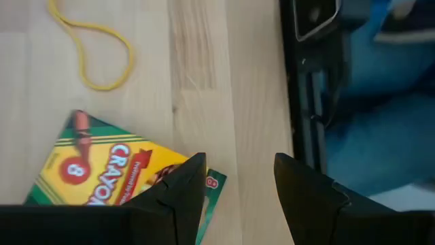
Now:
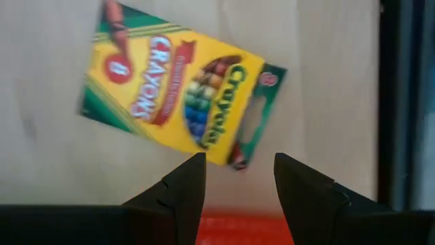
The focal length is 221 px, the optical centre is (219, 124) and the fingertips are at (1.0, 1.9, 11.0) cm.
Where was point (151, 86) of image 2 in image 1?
[106, 187]
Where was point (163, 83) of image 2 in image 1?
[118, 185]
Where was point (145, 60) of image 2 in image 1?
[104, 164]
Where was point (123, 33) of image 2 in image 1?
[87, 140]
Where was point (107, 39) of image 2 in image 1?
[69, 144]
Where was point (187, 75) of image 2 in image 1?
[141, 178]
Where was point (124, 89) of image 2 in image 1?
[77, 189]
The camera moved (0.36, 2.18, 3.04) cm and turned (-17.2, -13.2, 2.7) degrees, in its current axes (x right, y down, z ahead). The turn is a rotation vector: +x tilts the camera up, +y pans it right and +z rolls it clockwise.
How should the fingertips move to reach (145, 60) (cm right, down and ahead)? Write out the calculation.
Match in image 1: (104, 164)
Lens distortion: small
Without the rotation = (104, 164) rotated by (17.2, 13.2, -2.7) degrees = (164, 100)
Shift in y = 100 − 60 = 40 px
Pixels from centre = 100 − 124 = -24 px
Depth = (focal length × move down − pixels from centre × move ahead) / shift = (221 × 2.18 − (-24) × 3.04) / 40 = (481.78 − (-72.96)) / 40 = 554.74 / 40 = 13.9 cm
Right of the camera = (x − centre x) × depth / focal length = (145 − 219) × 13.9 / 221 = -4.7 cm
Down from the camera = (y − centre y) × depth / focal length = (60 − 124) × 13.9 / 221 = -4.0 cm
From the fingertips = (right, down, depth) − fingertips = (-4.7, -4.0, 13.9) − (1.0, 1.9, 11.0) = (-5.7, -5.9, 2.9) cm
Between the fingers? no
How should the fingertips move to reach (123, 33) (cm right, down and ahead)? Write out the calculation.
Match in image 1: (87, 140)
Lens distortion: small
Without the rotation = (87, 140) rotated by (17.2, 13.2, -2.7) degrees = (146, 79)
Shift in y = 79 − 33 = 46 px
Pixels from centre = 79 − 124 = -45 px
Depth = (focal length × move down − pixels from centre × move ahead) / shift = (221 × 2.18 − (-45) × 3.04) / 46 = (481.78 − (-136.8)) / 46 = 618.58 / 46 = 13.4 cm
Right of the camera = (x − centre x) × depth / focal length = (123 − 219) × 13.4 / 221 = -5.8 cm
Down from the camera = (y − centre y) × depth / focal length = (33 − 124) × 13.4 / 221 = -5.5 cm
From the fingertips = (right, down, depth) − fingertips = (-5.8, -5.5, 13.4) − (1.0, 1.9, 11.0) = (-6.8, -7.4, 2.4) cm
Between the fingers? no
